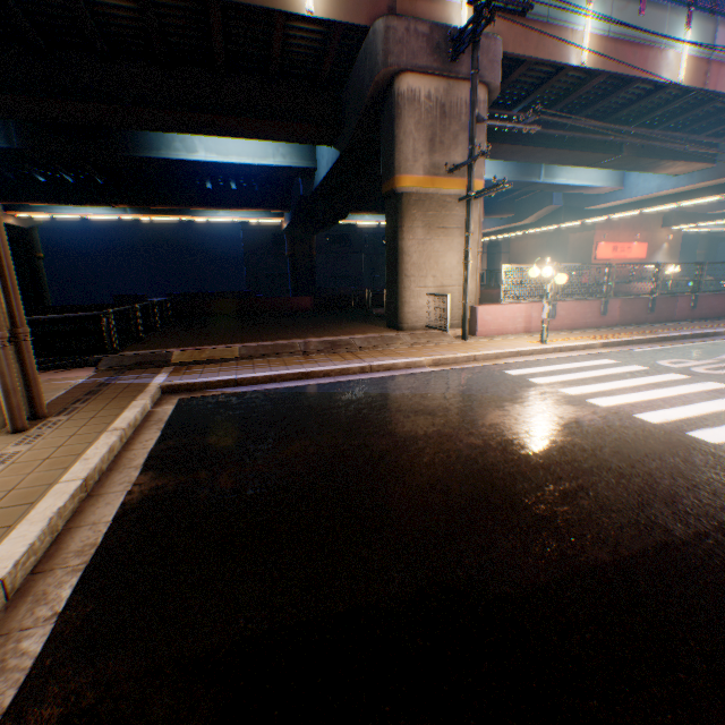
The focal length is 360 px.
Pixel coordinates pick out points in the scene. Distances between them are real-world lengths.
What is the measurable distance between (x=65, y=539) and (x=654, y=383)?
9376 millimetres

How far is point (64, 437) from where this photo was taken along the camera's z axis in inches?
189

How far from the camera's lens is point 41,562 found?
2.89 metres

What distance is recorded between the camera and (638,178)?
24.8 meters

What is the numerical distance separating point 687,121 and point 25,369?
2835cm

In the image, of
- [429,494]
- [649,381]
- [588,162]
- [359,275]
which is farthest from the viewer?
[359,275]

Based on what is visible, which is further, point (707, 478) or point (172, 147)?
point (172, 147)

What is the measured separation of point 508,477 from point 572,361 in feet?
21.3

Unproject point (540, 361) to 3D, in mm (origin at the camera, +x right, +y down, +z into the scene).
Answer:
(4541, -14, 9227)

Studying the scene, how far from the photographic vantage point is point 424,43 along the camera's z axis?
10.7 meters

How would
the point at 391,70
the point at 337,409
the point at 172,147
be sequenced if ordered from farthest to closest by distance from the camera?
the point at 172,147, the point at 391,70, the point at 337,409

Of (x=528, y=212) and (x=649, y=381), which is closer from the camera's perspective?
(x=649, y=381)

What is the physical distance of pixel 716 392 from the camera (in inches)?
259

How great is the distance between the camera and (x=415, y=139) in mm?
11266

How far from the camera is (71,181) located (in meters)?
25.1

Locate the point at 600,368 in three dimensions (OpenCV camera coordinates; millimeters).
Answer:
(5540, 145, 8422)

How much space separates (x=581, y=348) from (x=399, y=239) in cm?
643

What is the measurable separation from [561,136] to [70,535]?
2209cm

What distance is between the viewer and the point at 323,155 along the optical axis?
17.9 metres

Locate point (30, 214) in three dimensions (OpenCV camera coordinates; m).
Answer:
(-27.26, -12.12, 29.72)

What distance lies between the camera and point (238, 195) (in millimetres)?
28531

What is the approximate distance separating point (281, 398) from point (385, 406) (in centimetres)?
203
